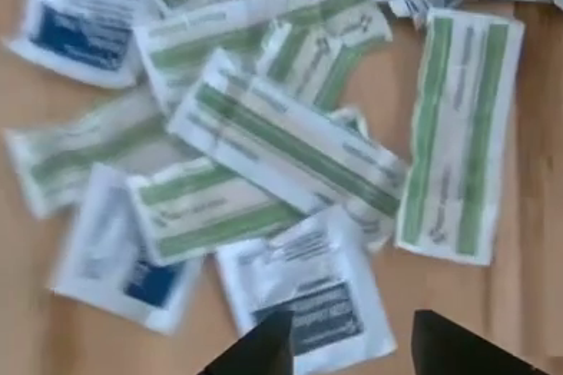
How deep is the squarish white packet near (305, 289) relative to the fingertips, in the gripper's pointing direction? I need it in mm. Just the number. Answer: 54
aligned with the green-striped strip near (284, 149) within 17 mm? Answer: no
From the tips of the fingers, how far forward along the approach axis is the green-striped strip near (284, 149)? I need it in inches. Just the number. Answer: 3.0
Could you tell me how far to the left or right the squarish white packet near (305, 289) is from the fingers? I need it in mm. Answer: left by 14
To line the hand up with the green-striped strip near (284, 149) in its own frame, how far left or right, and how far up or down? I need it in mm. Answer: left by 22, up by 30
